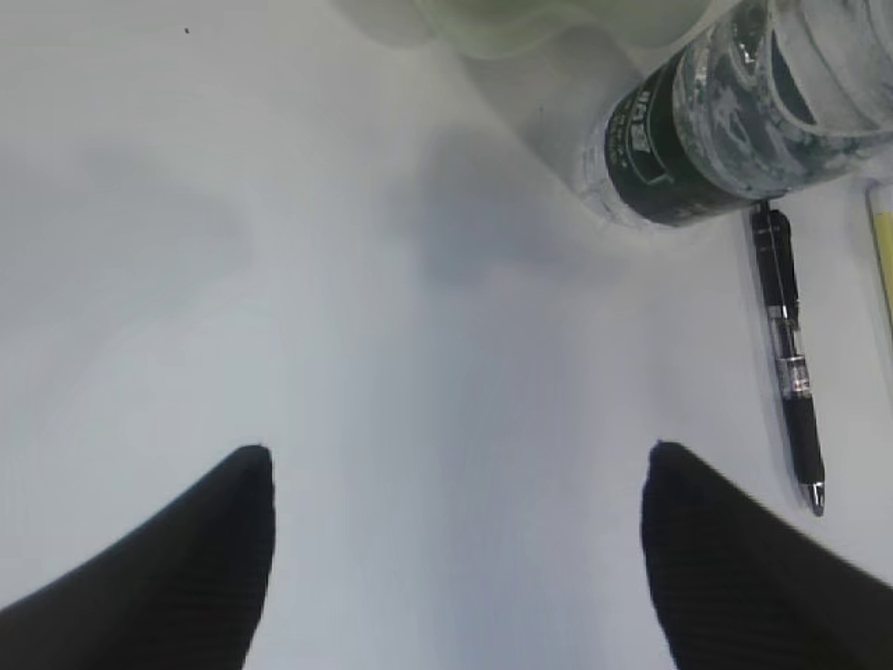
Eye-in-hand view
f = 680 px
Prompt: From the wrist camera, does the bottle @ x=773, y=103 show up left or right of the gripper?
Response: Right.

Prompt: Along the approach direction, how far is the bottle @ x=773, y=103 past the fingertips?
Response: Approx. 0.083 m.

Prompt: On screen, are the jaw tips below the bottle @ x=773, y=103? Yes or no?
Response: Yes.

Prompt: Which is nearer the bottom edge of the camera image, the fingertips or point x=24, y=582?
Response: Point x=24, y=582.

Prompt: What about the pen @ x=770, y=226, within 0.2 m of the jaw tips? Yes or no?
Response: No.

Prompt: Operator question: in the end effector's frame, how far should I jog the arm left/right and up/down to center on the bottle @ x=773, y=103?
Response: 0.080 m right and 0.059 m up.

